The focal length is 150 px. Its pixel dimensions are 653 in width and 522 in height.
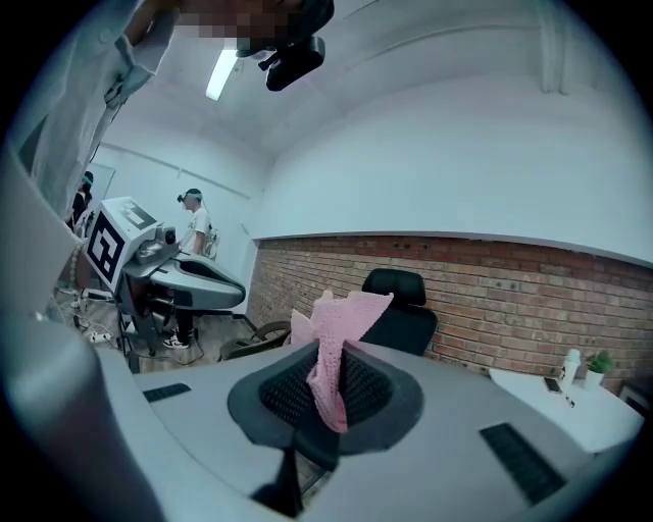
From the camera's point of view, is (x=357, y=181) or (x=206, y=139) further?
(x=206, y=139)

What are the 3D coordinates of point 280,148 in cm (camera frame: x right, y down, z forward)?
(-93.5, -216.7, 247.5)

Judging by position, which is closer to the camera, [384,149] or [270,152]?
[384,149]

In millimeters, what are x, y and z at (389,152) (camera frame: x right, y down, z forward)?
(479, -875, 1033)

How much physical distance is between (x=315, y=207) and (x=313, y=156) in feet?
2.88

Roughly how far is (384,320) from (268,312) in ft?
5.34

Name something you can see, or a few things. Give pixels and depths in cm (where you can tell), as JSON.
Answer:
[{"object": "chair", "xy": [399, 305], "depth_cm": 86.7}, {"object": "pink cloth", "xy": [332, 351], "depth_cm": 10.0}, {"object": "person", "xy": [194, 229]}]

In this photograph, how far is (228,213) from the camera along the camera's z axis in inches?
90.03

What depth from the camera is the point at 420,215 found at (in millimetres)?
820

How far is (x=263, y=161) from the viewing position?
257.6cm

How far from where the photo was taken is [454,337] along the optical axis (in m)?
0.68

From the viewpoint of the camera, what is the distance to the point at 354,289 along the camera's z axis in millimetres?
1196

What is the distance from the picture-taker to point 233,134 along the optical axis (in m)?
2.09

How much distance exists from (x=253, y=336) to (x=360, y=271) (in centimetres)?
110.9

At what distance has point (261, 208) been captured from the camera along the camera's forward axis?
253.8 centimetres

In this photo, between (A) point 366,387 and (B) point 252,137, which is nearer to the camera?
(A) point 366,387

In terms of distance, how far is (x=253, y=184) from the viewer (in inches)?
99.10

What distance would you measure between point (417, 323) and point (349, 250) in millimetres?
780
